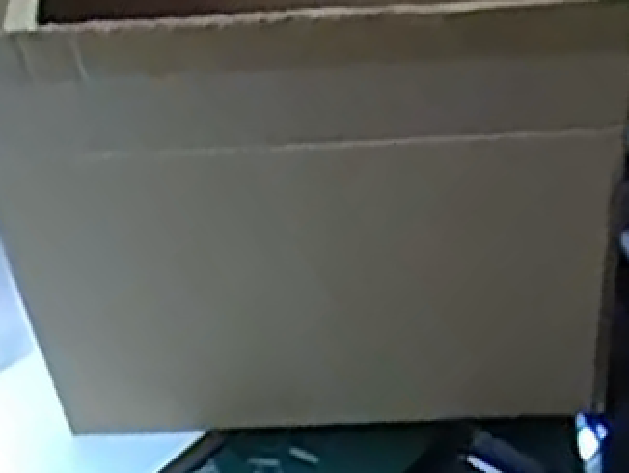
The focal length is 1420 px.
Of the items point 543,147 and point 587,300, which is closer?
point 543,147

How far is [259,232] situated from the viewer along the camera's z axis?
1.654 ft

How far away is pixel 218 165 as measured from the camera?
478 mm

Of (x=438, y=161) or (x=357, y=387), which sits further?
(x=357, y=387)

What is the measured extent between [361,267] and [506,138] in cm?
8.3

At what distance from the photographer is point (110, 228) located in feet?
1.63

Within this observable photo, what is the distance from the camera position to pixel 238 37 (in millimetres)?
440

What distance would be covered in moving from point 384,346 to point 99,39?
18.1 centimetres

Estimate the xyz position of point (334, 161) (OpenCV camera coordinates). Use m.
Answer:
(0.007, -0.025, 0.478)

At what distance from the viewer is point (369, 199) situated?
1.624 feet

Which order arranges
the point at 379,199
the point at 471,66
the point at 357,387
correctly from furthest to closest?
the point at 357,387 > the point at 379,199 > the point at 471,66

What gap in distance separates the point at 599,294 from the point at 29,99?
0.22 meters

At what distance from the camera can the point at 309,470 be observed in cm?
60.8

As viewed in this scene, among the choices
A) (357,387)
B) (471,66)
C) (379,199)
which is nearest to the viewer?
(471,66)

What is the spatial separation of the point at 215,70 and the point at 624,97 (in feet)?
0.43

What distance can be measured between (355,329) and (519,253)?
71 mm

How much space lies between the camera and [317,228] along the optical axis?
0.51 m

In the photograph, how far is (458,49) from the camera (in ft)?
1.46

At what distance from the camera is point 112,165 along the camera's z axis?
475mm

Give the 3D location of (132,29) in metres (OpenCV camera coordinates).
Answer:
(-0.056, -0.064, 0.438)

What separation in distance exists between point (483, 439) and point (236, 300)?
12.8 centimetres

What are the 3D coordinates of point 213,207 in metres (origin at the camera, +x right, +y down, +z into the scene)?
(-0.035, -0.010, 0.493)

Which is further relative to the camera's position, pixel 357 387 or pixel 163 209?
pixel 357 387
